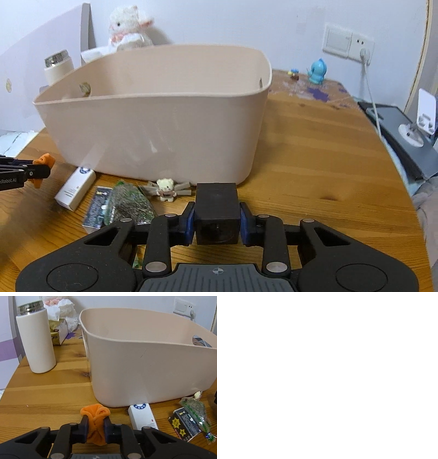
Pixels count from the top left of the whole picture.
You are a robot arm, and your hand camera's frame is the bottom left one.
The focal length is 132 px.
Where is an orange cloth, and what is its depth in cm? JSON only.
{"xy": [96, 424], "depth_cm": 13.6}
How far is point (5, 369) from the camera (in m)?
0.533
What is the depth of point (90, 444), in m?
0.164
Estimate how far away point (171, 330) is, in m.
0.308
